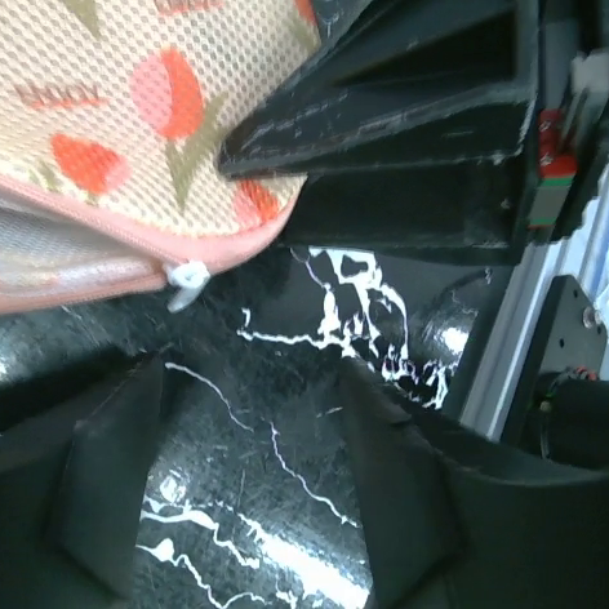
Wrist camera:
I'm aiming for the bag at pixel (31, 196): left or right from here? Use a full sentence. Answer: Relative to the end effector, the bag at pixel (31, 196) falls on the left.
